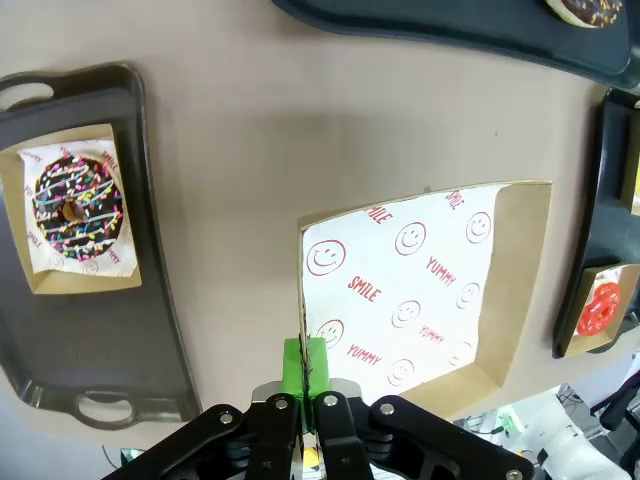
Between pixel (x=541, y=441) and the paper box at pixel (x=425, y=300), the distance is 73.2 centimetres.
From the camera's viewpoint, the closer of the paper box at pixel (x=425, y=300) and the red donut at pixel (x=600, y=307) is the paper box.
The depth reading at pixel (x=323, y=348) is 12.8 centimetres.
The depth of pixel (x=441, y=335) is 19.7 centimetres.
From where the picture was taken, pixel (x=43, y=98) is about 24.9 centimetres away.
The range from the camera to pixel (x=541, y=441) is 60.8 centimetres.
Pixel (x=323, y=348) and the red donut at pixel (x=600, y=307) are 48.2 centimetres apart.
